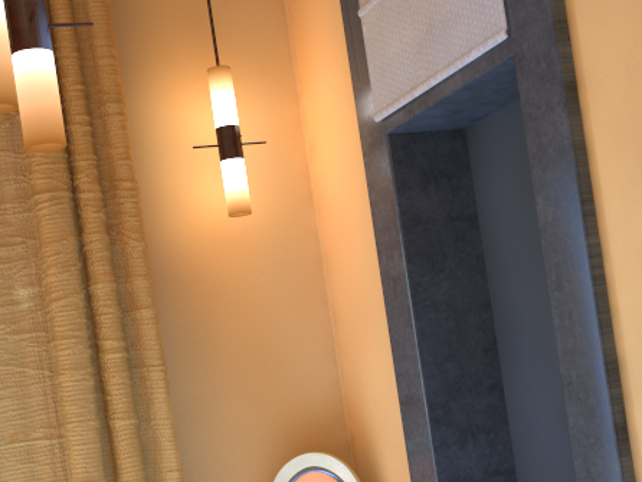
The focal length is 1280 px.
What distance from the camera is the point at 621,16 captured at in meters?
3.03

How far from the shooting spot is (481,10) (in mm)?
3530

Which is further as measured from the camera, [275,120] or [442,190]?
[275,120]

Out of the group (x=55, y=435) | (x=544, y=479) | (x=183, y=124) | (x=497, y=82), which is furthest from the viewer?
(x=183, y=124)

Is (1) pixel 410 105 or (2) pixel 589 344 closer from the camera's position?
(2) pixel 589 344

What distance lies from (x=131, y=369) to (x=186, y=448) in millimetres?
389

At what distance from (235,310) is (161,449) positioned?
641 mm

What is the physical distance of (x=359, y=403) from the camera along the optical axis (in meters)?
4.74

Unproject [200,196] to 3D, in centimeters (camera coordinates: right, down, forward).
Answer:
(-45, -16, 481)

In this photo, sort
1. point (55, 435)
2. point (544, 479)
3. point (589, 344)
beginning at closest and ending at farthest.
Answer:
point (589, 344)
point (544, 479)
point (55, 435)

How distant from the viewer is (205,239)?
4.79 meters

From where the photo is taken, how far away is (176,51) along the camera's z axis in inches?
192

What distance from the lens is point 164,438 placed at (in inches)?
174

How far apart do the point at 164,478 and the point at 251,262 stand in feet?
2.97

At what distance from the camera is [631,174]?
303cm

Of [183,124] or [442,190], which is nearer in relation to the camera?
[442,190]

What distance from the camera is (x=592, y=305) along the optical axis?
3155mm

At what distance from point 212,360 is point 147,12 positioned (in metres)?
1.31

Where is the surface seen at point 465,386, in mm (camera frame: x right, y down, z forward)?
(476, 477, 4165)

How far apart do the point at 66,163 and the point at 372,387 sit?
133 cm

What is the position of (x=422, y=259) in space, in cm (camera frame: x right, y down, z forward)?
(33, 6, 418)

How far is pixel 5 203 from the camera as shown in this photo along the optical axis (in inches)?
174

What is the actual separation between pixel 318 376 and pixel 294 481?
0.45 metres
